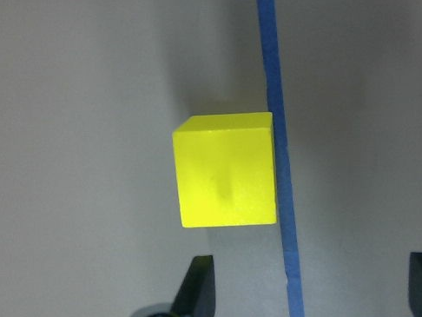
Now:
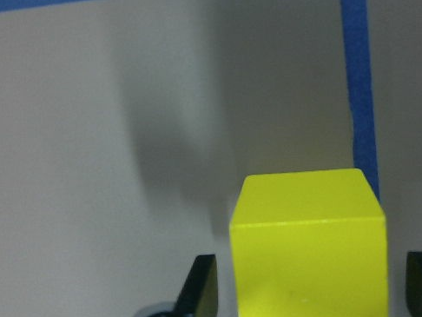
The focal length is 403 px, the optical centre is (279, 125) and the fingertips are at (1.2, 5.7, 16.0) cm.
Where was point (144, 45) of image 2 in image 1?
[121, 21]
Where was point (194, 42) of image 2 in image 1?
[156, 20]
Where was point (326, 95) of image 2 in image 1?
[247, 59]
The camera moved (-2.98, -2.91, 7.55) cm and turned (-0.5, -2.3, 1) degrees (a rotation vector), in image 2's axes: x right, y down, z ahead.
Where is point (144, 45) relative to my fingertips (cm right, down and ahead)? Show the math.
In image 1: (121, 21)
Lens distortion: small
With the camera's turn undone = (121, 21) rotated by (0.5, 2.3, -1) degrees = (137, 21)
Disparity in y = 21 - 45 = -24 px
Pixels from centre = 21 - 125 = -104 px
Depth = (focal length × move down - pixels from centre × move ahead) / disparity = (403 × (-2.91) - (-104) × 7.55) / (-24) = (-1172.73 - (-785.2)) / (-24) = -387.53 / (-24) = 16.1 cm
Right of the camera = (x - centre x) × depth / focal length = (144 - 279) × 16.1 / 403 = -5.4 cm
Down from the camera = (y - centre y) × depth / focal length = (45 - 125) × 16.1 / 403 = -3.2 cm
From the fingertips = (right, down, depth) - fingertips = (-5.4, -3.2, 16.1) - (1.2, 5.7, 16.0) = (-6.6, -8.9, 0.1) cm
Between the fingers? no
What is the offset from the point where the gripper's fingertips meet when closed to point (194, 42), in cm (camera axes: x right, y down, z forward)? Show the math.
In image 1: (156, 20)
Lens distortion: small
With the camera's turn undone = (156, 20) rotated by (0.5, 2.3, -1) degrees = (171, 19)
Disparity in x = 171 - 194 = -23 px
Pixels from centre = 171 - 279 = -108 px
Depth = (focal length × move right - pixels from centre × move ahead) / disparity = (403 × (-2.98) - (-108) × 7.55) / (-23) = (-1200.94 - (-815.4)) / (-23) = -385.54 / (-23) = 16.8 cm
Right of the camera = (x - centre x) × depth / focal length = (194 - 279) × 16.8 / 403 = -3.5 cm
Down from the camera = (y - centre y) × depth / focal length = (42 - 125) × 16.8 / 403 = -3.5 cm
From the fingertips = (right, down, depth) - fingertips = (-3.5, -3.5, 16.8) - (1.2, 5.7, 16.0) = (-4.7, -9.2, 0.8) cm
Between the fingers? no
